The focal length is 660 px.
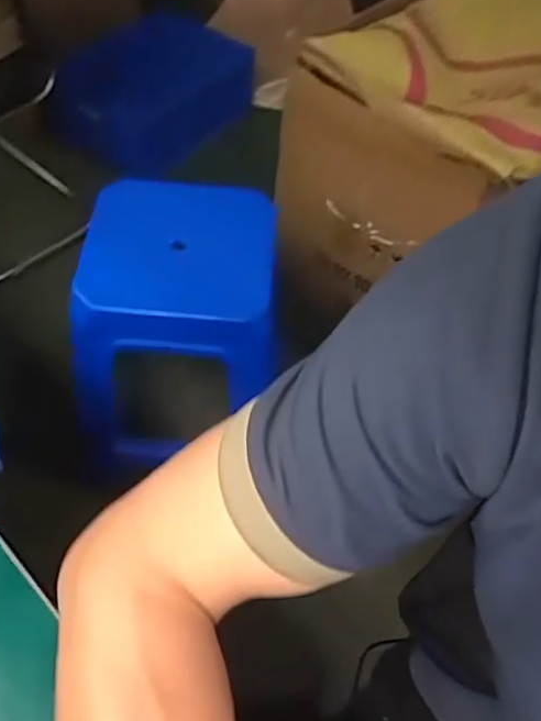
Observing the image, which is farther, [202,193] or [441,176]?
[441,176]

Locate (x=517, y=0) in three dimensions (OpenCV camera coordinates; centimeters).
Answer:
(45.8, -66.5, 131.0)

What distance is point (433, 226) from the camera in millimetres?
1225

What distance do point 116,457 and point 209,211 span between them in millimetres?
427

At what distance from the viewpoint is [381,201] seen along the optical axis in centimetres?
119.4

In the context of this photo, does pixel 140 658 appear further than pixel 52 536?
No

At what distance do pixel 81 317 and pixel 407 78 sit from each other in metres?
0.717

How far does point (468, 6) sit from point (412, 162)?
39.3 cm

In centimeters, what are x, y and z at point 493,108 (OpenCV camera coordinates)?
(37.9, -42.7, 118.4)

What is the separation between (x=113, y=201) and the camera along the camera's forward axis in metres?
0.996

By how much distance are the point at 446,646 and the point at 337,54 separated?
3.265ft

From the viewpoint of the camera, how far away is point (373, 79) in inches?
46.54

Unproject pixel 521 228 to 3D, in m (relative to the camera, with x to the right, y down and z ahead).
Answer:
(0.089, -0.046, 0.244)

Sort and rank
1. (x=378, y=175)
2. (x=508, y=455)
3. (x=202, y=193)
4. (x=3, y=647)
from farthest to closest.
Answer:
(x=378, y=175) → (x=202, y=193) → (x=3, y=647) → (x=508, y=455)

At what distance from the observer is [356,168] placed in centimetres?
115.7

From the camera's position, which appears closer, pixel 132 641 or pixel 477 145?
pixel 132 641

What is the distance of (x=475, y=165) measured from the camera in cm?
111.1

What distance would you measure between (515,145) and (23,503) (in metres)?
0.973

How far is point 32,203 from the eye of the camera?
159.2 cm

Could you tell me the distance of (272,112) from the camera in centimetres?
230.0

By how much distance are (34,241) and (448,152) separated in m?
1.039

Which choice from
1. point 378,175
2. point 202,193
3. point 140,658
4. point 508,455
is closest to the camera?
point 508,455

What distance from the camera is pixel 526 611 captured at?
30.4 cm
